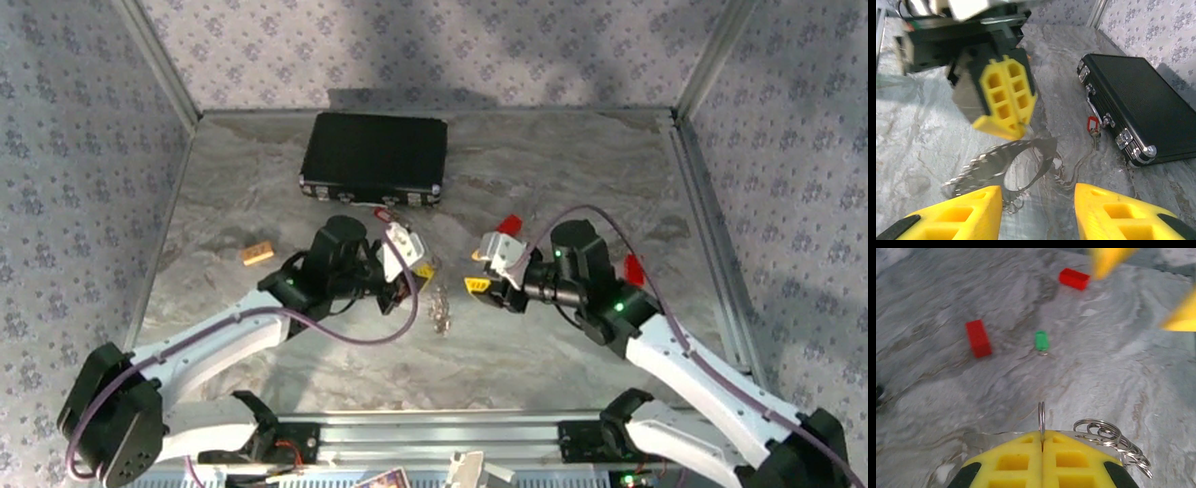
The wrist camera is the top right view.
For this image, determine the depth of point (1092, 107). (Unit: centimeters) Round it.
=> roughly 46 centimeters
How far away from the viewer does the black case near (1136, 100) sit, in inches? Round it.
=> roughly 16 inches
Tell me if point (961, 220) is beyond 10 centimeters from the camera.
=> no
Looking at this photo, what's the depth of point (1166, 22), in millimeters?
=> roughly 568 millimeters
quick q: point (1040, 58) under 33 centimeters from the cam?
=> no
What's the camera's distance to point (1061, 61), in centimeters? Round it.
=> roughly 57 centimeters
